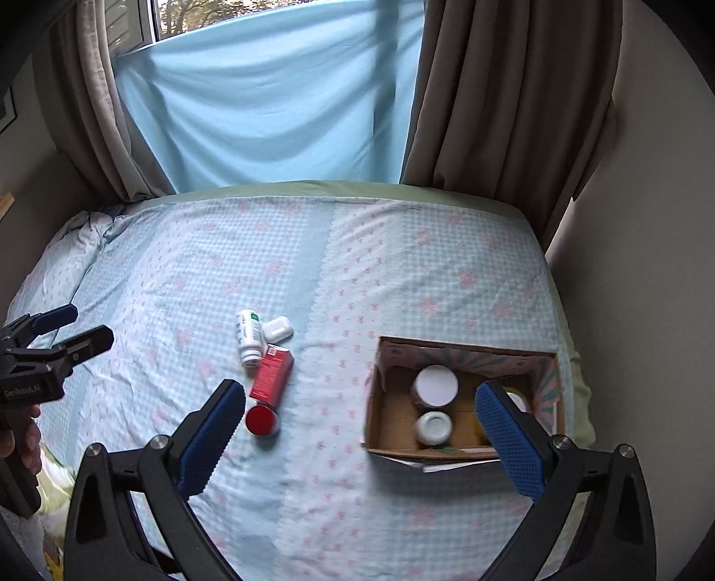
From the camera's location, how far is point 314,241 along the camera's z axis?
0.656 metres

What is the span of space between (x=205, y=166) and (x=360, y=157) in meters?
0.687

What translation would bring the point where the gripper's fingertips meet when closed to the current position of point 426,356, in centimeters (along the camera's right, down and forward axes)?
(10.9, 4.6, 30.2)

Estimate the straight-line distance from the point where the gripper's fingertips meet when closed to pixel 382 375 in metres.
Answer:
0.321

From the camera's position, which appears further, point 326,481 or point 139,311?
point 139,311

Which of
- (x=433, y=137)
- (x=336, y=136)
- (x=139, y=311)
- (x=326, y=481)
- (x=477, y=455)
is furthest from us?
(x=336, y=136)

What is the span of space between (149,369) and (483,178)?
1.072 meters

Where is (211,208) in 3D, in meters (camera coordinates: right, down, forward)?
(-0.465, -0.311, 0.742)

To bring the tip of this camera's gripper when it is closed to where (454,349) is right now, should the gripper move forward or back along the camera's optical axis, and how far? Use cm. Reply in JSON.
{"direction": "forward", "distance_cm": 27.4}

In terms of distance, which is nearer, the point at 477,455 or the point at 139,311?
the point at 477,455

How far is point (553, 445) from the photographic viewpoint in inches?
2.44

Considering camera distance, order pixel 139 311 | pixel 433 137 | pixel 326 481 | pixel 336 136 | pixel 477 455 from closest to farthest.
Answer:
pixel 477 455 < pixel 326 481 < pixel 139 311 < pixel 433 137 < pixel 336 136

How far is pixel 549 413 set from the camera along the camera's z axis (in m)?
0.352

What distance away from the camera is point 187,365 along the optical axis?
48.8cm

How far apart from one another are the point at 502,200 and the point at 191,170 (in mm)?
1300

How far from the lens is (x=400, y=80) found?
66.2cm

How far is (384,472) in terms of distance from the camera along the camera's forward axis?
1.278ft

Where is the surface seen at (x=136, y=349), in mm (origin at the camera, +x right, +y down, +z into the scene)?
(-538, 105, 498)

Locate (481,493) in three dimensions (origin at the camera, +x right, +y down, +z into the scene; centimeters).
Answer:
(20.8, 31.5, 34.8)

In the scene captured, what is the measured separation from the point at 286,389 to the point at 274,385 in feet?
0.127

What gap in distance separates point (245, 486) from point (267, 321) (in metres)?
0.331

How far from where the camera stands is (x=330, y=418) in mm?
445

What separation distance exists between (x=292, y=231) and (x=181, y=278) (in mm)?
323

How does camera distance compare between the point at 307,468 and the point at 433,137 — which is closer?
the point at 307,468

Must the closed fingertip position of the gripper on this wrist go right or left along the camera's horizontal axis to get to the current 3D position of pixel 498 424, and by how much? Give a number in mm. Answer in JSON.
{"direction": "right", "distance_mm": 52}

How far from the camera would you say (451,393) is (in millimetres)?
403

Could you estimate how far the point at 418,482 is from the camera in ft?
1.226
